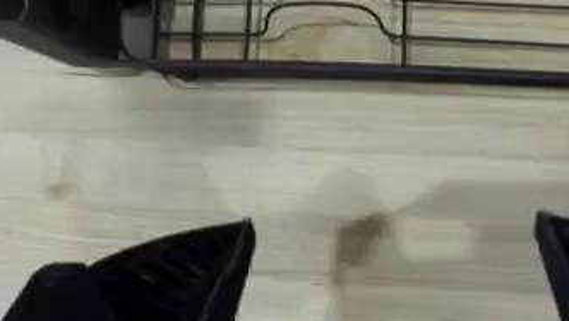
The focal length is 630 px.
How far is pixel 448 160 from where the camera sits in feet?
1.42

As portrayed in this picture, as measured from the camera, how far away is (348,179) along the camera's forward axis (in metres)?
0.44

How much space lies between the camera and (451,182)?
1.410 ft

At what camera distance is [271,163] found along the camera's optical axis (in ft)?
1.49

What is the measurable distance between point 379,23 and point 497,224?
6.41 inches

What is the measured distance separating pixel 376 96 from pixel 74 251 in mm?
239

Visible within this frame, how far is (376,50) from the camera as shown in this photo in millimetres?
450

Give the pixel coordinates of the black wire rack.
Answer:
(518, 14)

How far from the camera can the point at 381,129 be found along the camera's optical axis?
443 mm

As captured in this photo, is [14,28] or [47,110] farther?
[47,110]

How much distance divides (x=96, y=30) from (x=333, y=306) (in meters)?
0.23

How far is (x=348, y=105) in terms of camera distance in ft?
1.47

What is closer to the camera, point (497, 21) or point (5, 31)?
point (5, 31)

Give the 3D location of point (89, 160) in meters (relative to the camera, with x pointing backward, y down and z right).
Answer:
(-0.474, 0.000, -0.135)

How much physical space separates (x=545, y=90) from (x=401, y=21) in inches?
4.53

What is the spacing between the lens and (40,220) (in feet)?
1.55

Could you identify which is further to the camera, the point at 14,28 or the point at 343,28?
the point at 343,28

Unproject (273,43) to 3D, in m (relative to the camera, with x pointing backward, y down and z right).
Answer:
(-0.463, -0.084, -0.007)
